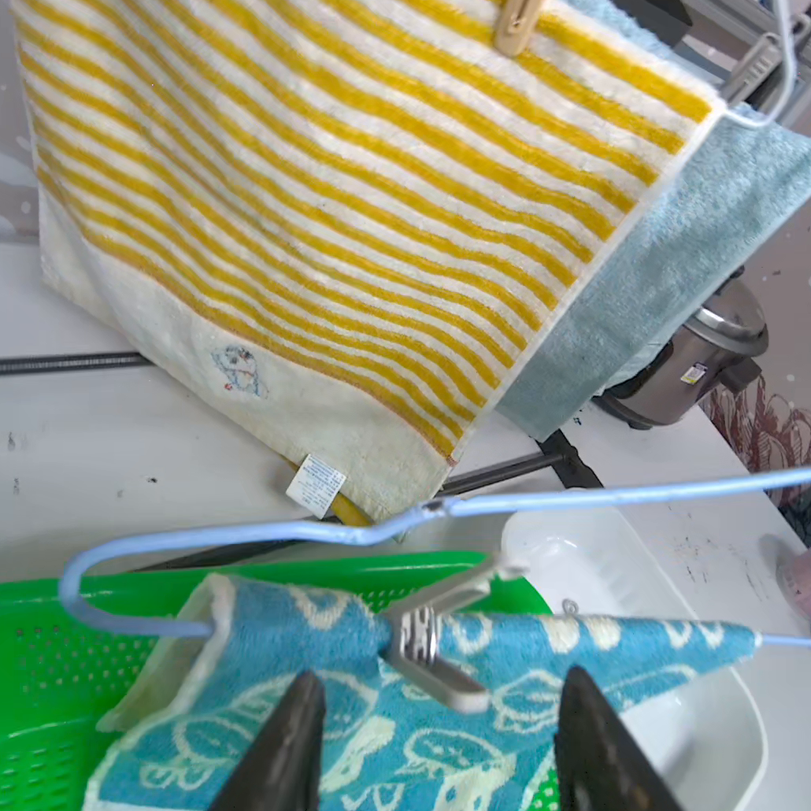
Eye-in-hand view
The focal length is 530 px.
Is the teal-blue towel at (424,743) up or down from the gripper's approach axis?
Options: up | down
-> down
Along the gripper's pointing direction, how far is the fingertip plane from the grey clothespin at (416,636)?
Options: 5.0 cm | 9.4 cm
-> 5.0 cm
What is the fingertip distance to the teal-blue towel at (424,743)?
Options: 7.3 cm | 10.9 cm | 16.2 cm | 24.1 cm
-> 16.2 cm
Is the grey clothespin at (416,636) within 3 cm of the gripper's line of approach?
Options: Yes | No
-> No
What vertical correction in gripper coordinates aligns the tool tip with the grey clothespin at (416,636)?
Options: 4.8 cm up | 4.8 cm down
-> 4.8 cm down
